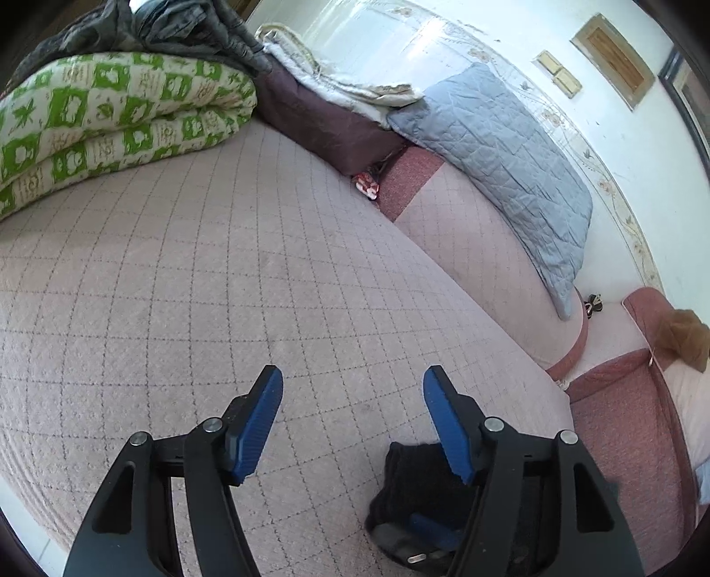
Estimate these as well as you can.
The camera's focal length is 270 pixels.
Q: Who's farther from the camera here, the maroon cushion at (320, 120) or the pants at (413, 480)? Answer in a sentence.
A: Comparing how far the maroon cushion at (320, 120) and the pants at (413, 480) are from the camera, the farther is the maroon cushion.
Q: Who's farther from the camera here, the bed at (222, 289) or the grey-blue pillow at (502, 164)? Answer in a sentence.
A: Comparing how far the bed at (222, 289) and the grey-blue pillow at (502, 164) are from the camera, the farther is the grey-blue pillow.
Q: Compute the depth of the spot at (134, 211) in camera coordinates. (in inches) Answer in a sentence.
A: The distance from the camera to the spot at (134, 211) is 7.8 in.
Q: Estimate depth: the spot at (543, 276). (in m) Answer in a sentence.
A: The spot at (543, 276) lies at roughly 0.544 m from the camera.
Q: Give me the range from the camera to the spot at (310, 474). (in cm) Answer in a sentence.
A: Measured from the camera, the spot at (310, 474) is 16.7 cm away.
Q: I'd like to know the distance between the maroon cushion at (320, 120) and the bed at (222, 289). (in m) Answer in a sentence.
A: The direct distance between the maroon cushion at (320, 120) and the bed at (222, 289) works out to 0.409 m.
